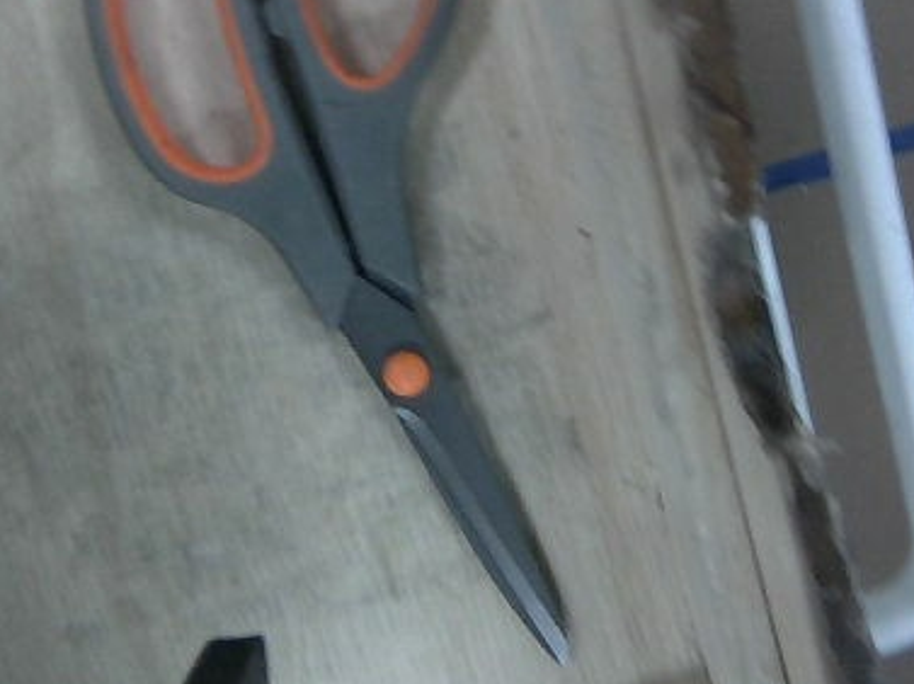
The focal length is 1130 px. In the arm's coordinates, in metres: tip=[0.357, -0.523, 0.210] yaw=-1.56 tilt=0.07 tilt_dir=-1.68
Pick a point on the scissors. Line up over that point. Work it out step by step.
Scissors: at (309, 173)
Where the gripper would land: (548, 447)
Offset right in the image ≈ -0.049 m
Offset up in the image ≈ 0.066 m
Image right, in the arm's axes = (cos(yaw), sin(yaw)) = (cos(-1.56), sin(-1.56)) = (0.011, -1.000)
Image up, in the arm's axes = (-sin(yaw), cos(yaw)) = (1.000, 0.011)
Move = offset right * image right + offset up * image up = -0.049 * (0.011, -1.000) + 0.066 * (1.000, 0.011) = (0.065, 0.050) m
Goal = tip + move = (0.357, -0.523) + (0.065, 0.050) = (0.422, -0.473) m
Length of the move = sqrt(0.065^2 + 0.050^2) = 0.082 m
Lined up before the move (within 0.02 m)? 0.082 >= 0.02, so no
